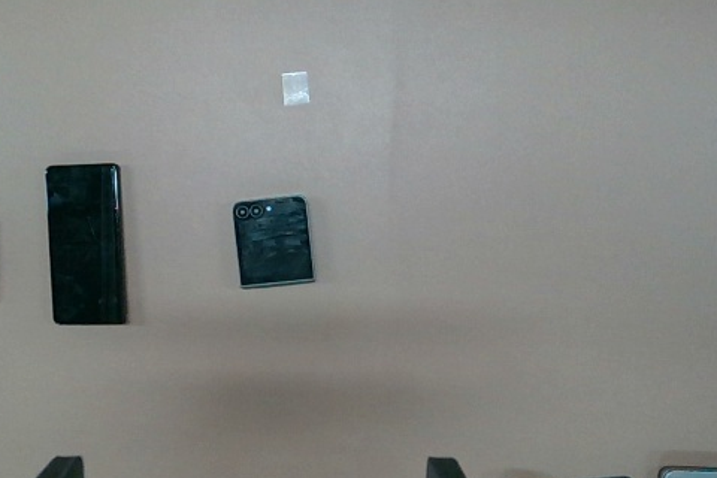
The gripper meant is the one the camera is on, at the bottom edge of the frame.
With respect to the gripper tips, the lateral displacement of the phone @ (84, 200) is 191 mm to the left.
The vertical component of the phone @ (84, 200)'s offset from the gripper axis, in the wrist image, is 78 mm up.
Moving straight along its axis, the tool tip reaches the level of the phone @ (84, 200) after 399 mm.
